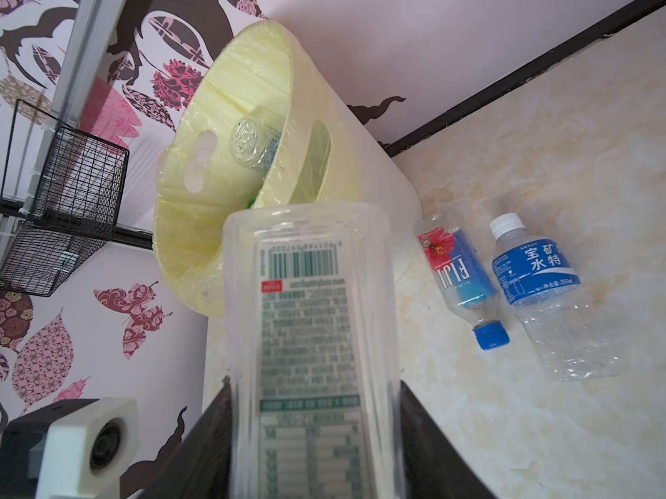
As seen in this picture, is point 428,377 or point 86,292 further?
point 86,292

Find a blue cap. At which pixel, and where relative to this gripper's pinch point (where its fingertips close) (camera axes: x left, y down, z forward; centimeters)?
(492,335), offset (-17.9, 4.1, 22.6)

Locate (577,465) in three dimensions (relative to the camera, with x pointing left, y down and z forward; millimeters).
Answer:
(-232, 192, 294)

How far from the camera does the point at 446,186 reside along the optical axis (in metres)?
0.43

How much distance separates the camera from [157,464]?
664mm

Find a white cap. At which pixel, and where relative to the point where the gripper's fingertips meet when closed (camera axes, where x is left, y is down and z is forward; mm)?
(508, 225), offset (-203, -73, 233)

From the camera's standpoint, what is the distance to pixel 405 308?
430 mm

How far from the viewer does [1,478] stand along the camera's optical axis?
0.12 m

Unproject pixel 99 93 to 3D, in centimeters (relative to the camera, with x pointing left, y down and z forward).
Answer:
(34.3, -21.4, 37.8)

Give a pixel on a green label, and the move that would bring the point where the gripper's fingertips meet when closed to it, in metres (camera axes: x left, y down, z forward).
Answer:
(306, 302), offset (0.000, -0.032, -0.016)

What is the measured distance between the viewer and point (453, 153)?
43.2 centimetres

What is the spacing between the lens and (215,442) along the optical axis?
0.235 feet

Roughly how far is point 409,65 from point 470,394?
422mm

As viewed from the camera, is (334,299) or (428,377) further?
(428,377)

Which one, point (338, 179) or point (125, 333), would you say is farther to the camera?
point (125, 333)

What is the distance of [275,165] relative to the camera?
19.8cm

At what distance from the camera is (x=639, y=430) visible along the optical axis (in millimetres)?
276

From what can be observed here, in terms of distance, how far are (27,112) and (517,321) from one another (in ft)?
2.38

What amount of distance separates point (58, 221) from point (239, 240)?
2.589 ft

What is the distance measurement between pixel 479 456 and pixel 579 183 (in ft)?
1.02
